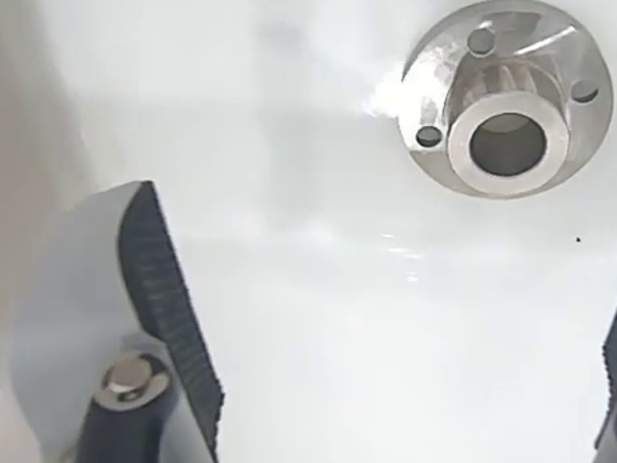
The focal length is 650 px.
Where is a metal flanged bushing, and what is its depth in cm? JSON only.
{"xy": [503, 89], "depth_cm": 14.8}
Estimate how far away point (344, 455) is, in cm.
29.1
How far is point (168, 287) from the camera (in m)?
0.104
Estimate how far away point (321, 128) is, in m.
0.183
